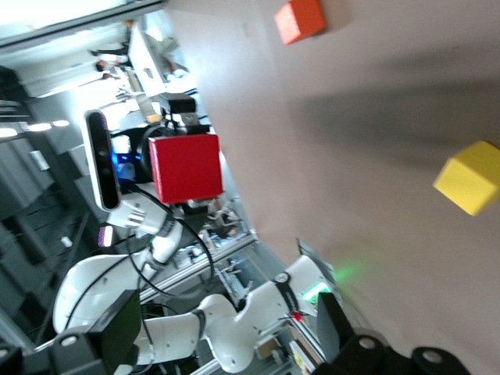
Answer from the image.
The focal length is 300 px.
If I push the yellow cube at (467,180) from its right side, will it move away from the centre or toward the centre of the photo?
Toward the centre
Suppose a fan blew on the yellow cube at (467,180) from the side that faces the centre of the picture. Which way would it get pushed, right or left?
Right
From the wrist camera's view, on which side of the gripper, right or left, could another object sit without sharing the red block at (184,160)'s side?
Right
